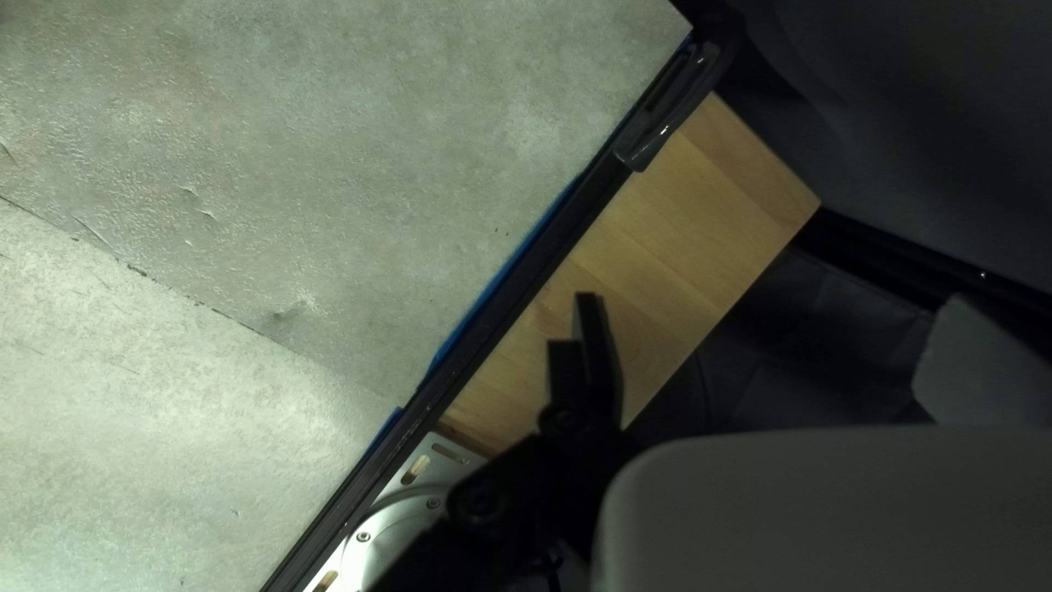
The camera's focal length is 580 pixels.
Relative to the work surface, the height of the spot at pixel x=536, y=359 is 0.0cm.
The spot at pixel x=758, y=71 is 2.6cm above the work surface.
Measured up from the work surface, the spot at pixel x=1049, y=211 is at 14.3cm.
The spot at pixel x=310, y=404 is 0.0cm above the work surface.
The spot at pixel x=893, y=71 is 9.9cm above the work surface.
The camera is 35.3cm above the work surface.
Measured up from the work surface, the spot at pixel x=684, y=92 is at 3.4cm.
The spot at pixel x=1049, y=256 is 13.1cm above the work surface.
